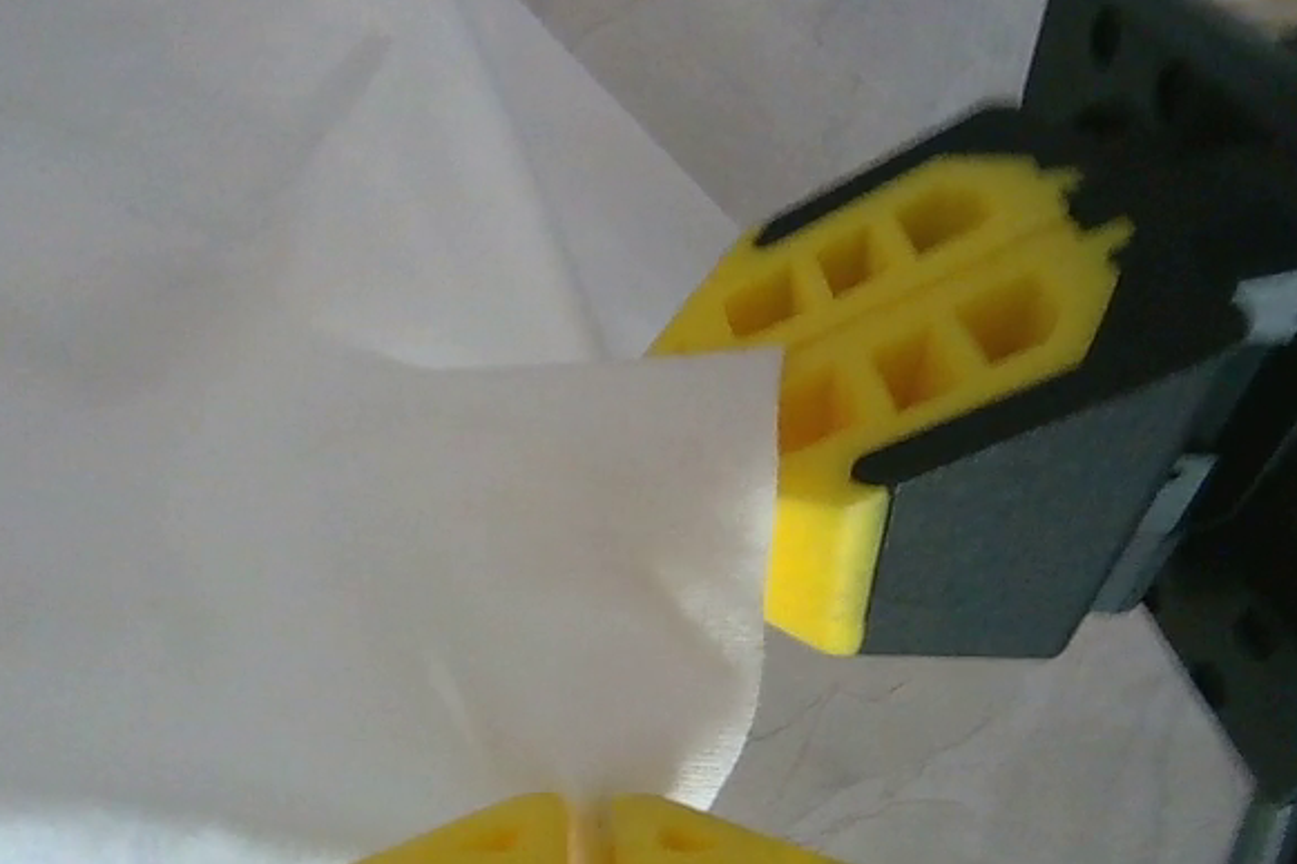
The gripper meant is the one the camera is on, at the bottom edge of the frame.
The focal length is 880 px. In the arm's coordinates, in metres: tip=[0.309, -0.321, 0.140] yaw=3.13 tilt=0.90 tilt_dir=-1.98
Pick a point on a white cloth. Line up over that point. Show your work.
White cloth: pixel (253, 597)
Going straight down, the gripper lands at: (353, 837)
Offset right in the picture: about -0.028 m
Offset up in the picture: about 0.052 m
Picture right, in the arm's axes = (cos(yaw), sin(yaw)) = (cos(3.13), sin(3.13)) = (-1.000, 0.012)
Picture up, in the arm's axes = (-sin(yaw), cos(yaw)) = (-0.012, -1.000)
Move = offset right * picture right + offset up * picture up = -0.028 * (-1.000, 0.012) + 0.052 * (-0.012, -1.000) = (0.027, -0.052) m
Target = tip + move = (0.309, -0.321) + (0.027, -0.052) = (0.336, -0.373) m
Length of the move = sqrt(0.027^2 + (-0.052)^2) = 0.059 m
Lined up before the move (within 0.02 m)? 0.059 >= 0.02, so no
